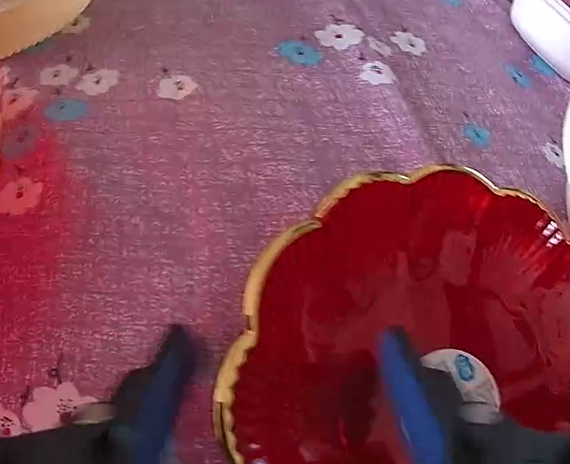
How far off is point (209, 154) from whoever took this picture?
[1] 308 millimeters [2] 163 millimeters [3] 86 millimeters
[2]
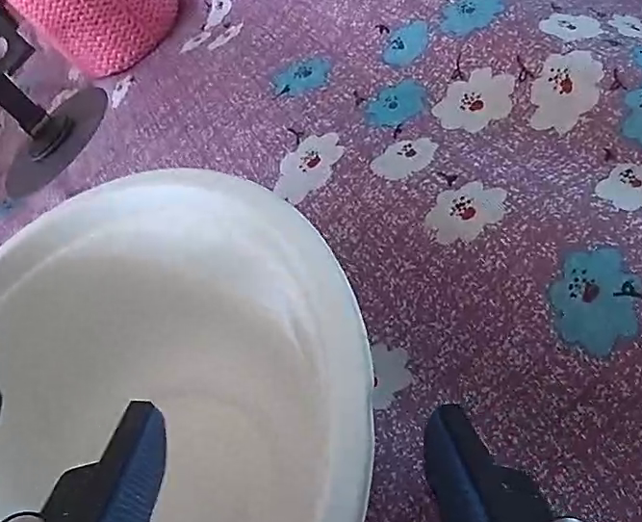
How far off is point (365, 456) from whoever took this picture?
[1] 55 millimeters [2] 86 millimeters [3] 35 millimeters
[2]
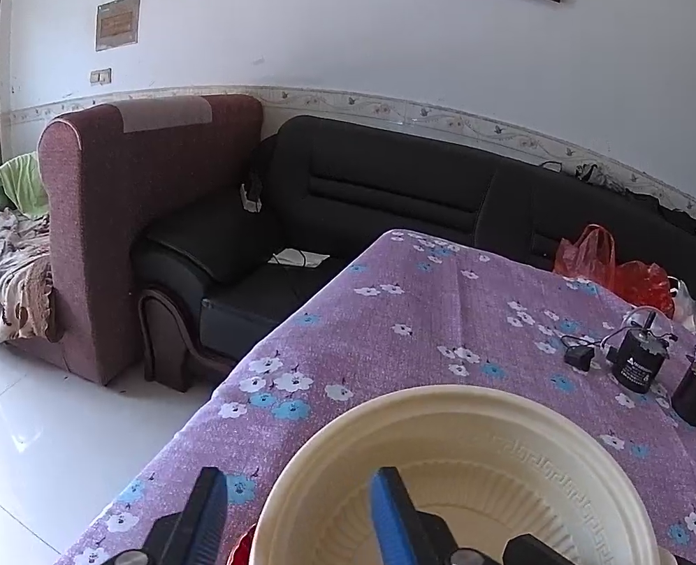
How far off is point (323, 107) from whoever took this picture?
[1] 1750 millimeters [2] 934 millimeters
[1]
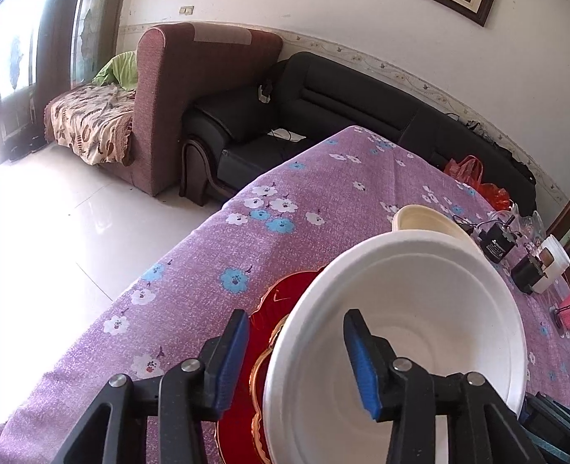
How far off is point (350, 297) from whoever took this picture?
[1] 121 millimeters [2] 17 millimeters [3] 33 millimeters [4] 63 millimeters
[1]
